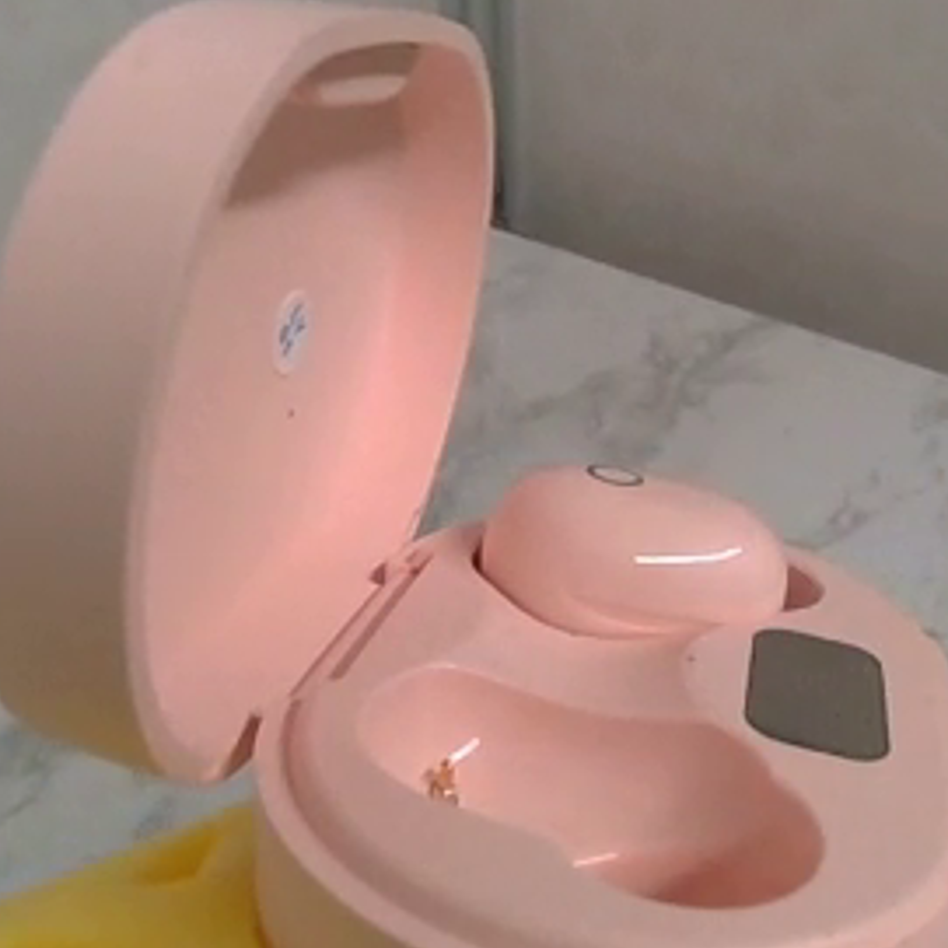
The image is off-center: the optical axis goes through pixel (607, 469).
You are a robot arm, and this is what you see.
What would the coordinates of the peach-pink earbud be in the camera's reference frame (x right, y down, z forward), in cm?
(0.0, 0.5, 8.5)
